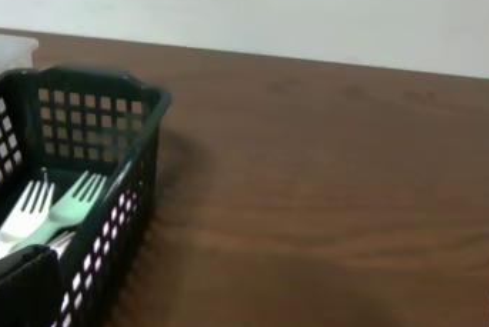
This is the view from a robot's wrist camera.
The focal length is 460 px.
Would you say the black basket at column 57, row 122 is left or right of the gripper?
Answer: Left
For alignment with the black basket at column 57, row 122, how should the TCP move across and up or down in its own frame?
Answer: 0.169 m to the left / 0.079 m down
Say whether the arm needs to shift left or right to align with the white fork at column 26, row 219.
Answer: Left
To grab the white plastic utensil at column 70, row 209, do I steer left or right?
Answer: Left
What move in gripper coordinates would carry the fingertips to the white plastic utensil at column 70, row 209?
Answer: 0.148 m to the left / 0.125 m down / 0.203 m forward
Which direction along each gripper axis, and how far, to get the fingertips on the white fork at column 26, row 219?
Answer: 0.177 m to the left / 0.129 m down / 0.195 m forward
